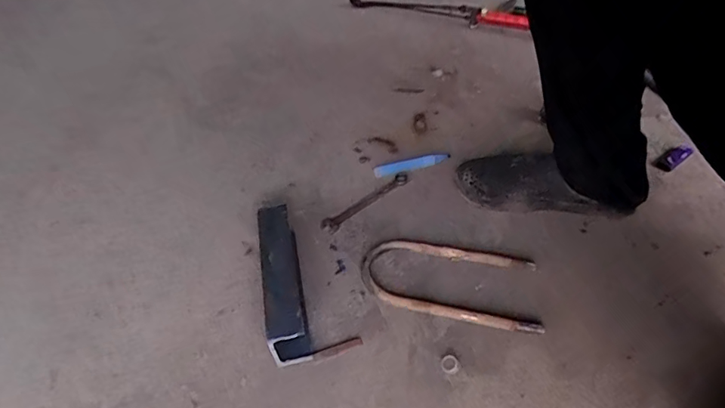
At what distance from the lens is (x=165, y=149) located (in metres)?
0.754

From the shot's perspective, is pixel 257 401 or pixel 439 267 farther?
pixel 439 267

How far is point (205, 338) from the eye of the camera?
56.3 cm

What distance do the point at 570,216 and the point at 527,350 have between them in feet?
0.814

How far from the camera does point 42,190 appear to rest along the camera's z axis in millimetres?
697

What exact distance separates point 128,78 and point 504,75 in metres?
0.732

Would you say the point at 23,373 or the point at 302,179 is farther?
the point at 302,179

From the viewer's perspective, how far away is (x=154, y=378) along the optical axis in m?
0.525

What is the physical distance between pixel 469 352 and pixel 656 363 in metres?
0.219

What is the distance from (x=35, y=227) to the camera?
0.655 metres

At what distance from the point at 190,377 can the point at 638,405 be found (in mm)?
493

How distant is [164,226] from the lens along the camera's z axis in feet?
2.188

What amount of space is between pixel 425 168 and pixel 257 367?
416mm

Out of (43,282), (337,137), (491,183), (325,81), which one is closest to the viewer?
(43,282)

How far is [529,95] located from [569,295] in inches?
18.50

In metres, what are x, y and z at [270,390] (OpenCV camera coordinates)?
(-0.099, 0.202, 0.519)

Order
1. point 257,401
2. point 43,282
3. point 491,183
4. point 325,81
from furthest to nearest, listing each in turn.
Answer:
point 325,81, point 491,183, point 43,282, point 257,401

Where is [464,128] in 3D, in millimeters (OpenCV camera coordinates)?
(190, -141, 891)

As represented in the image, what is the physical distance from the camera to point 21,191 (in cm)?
69.9

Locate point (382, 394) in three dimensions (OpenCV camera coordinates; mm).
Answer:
(22, 209, 524)

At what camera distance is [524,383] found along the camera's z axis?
0.539 meters

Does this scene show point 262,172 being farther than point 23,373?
Yes

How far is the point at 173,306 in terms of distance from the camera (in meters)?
0.585
